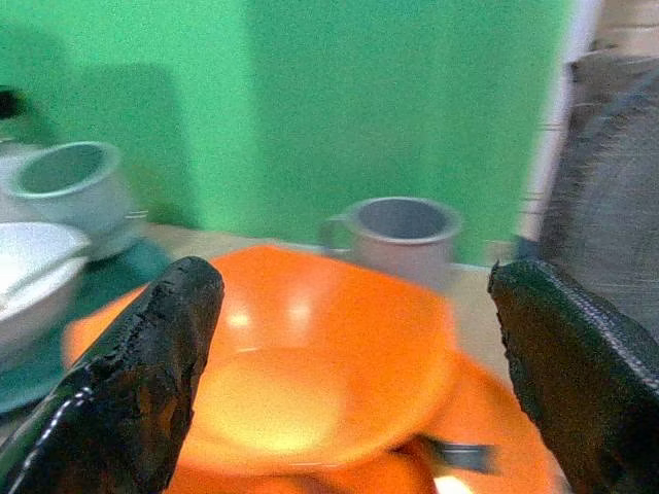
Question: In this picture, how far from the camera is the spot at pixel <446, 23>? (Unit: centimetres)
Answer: 30 cm

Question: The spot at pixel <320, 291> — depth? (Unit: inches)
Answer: 12 in

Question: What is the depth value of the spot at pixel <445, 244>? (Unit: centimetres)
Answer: 29 cm

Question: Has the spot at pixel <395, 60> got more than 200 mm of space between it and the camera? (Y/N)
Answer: Y

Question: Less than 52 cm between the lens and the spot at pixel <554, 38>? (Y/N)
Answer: Y

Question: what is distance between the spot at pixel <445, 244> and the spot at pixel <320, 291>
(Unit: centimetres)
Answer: 9 cm

